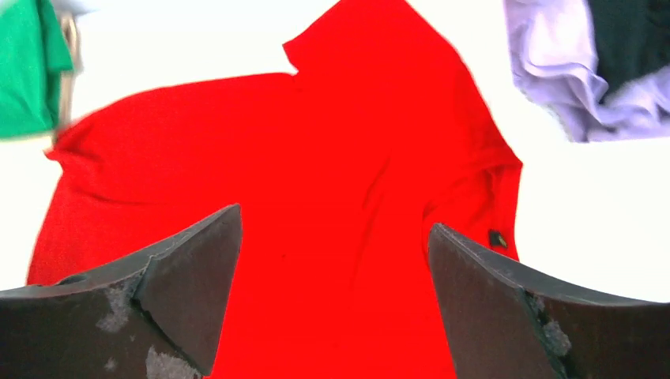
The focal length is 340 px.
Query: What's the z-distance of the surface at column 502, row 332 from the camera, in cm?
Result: Around 8.1 centimeters.
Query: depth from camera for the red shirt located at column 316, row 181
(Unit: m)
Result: I'd say 0.400 meters.
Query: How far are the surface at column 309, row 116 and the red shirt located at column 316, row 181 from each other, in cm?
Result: Just about 8.4 centimeters.
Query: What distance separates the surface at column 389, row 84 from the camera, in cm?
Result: 40.3 centimeters from the camera.
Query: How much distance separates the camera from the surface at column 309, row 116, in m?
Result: Its depth is about 0.420 meters.
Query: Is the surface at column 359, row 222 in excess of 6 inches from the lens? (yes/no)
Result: Yes.
